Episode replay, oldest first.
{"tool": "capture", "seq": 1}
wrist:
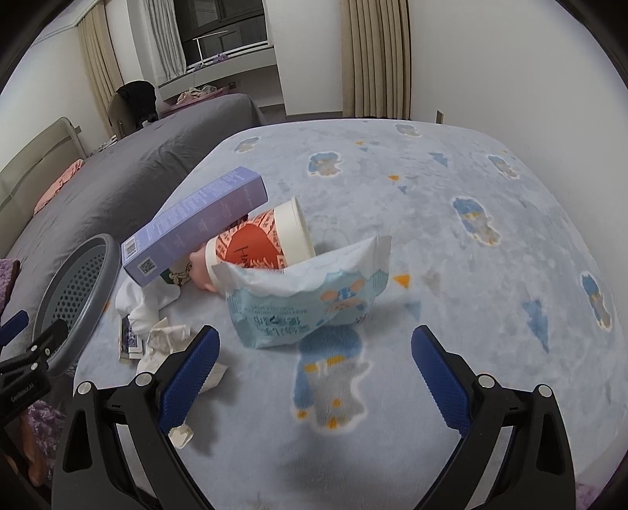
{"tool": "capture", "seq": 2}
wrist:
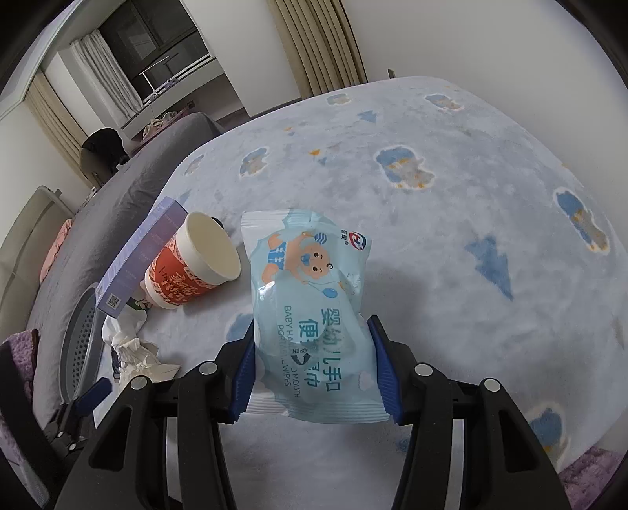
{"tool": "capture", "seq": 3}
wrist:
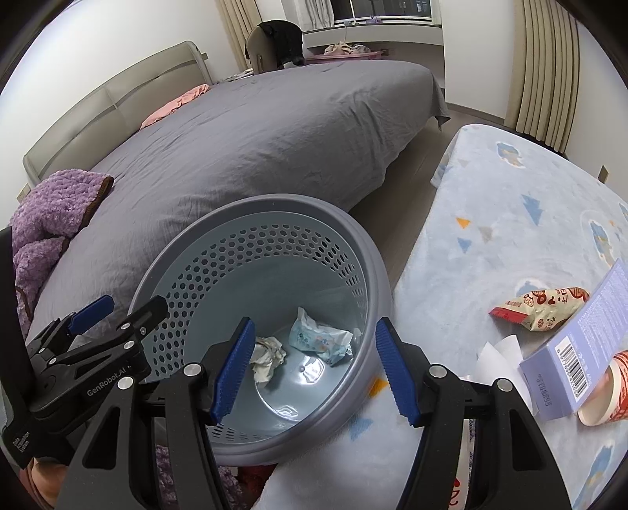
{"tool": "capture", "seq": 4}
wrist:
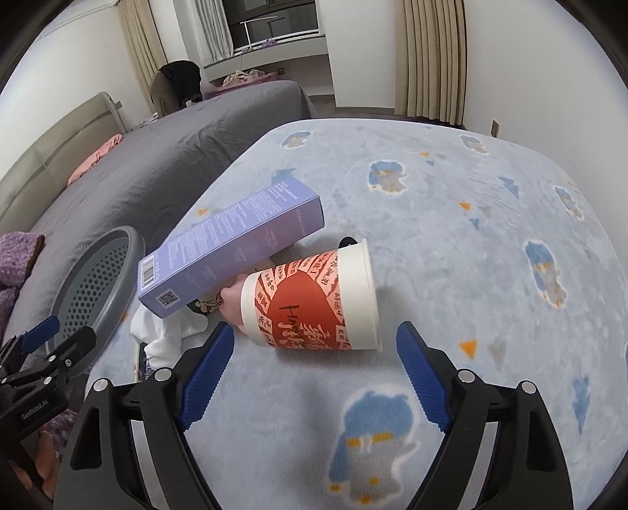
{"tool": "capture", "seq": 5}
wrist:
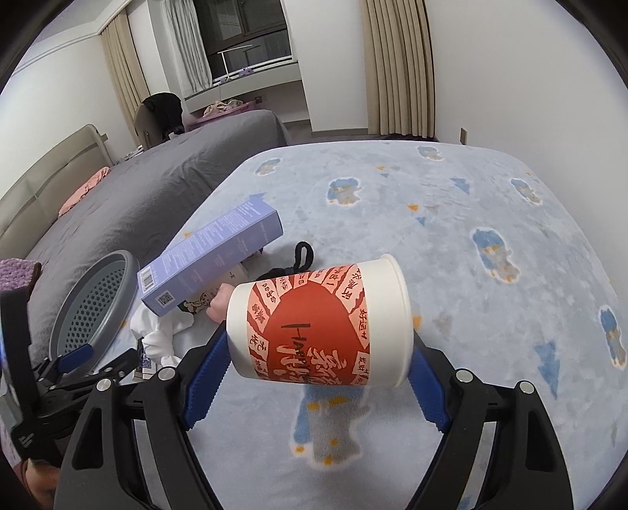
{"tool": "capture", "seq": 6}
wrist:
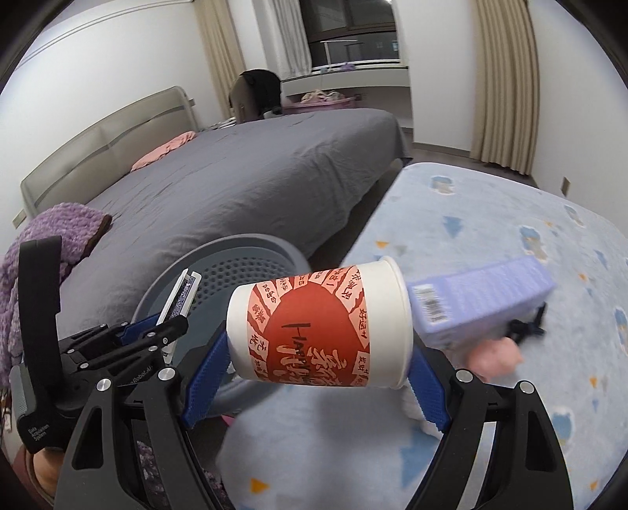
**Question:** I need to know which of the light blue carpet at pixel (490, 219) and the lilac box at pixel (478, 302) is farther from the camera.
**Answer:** the light blue carpet

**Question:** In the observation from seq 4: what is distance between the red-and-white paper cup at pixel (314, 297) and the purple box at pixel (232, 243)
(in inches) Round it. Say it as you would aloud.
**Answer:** three inches

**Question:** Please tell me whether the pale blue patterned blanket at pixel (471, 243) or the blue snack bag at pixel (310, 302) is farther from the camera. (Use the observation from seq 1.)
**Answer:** the pale blue patterned blanket

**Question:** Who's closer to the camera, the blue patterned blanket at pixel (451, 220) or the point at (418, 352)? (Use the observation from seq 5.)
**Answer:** the point at (418, 352)

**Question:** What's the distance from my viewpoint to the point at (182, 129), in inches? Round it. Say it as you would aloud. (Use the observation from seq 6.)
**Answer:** seventy-two inches

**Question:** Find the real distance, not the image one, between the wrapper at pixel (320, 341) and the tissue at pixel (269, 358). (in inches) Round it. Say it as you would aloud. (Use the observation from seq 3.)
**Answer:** three inches

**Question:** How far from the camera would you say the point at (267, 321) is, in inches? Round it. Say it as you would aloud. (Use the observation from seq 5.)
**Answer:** four inches

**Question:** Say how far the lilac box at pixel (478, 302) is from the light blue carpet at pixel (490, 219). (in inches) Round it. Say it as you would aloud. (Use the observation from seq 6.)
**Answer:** ten inches

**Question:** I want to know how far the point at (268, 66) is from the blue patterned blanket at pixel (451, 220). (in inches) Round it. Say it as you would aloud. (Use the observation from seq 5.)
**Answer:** one hundred five inches

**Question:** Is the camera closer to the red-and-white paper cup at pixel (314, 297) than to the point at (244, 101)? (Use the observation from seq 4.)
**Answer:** yep

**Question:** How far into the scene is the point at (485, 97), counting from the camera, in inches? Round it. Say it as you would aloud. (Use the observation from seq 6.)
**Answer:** forty-two inches

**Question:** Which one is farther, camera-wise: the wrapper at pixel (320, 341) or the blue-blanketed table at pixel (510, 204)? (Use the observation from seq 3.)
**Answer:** the wrapper

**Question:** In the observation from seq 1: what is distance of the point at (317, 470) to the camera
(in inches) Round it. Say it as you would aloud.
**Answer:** five inches

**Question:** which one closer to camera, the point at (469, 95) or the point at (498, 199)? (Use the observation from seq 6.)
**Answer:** the point at (498, 199)

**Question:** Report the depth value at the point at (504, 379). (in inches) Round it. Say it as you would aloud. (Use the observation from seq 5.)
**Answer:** five inches

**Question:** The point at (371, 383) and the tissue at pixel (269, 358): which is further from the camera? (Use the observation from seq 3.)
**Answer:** the tissue at pixel (269, 358)

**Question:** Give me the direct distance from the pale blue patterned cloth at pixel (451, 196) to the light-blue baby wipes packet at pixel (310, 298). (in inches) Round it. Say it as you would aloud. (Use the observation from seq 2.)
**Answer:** seven inches

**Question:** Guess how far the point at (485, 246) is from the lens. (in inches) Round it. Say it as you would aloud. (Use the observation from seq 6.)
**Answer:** eleven inches

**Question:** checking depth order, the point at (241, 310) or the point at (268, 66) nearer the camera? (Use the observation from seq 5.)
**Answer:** the point at (241, 310)

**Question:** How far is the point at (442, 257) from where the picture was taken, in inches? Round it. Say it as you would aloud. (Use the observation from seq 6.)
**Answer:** eleven inches

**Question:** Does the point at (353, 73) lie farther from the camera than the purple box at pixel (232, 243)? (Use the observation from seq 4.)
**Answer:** yep

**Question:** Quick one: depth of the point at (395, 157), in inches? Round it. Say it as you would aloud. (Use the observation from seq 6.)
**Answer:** forty-three inches

